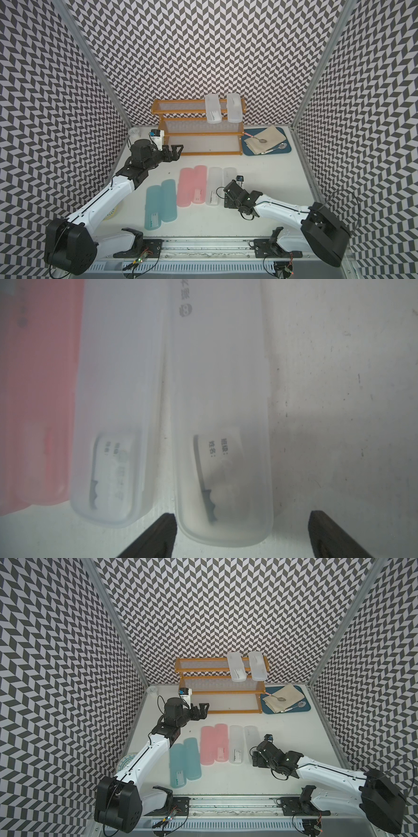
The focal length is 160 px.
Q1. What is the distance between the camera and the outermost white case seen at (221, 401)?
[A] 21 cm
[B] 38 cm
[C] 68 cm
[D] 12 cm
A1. D

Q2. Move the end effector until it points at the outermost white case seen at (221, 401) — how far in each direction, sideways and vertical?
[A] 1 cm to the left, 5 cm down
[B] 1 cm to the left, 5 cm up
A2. B

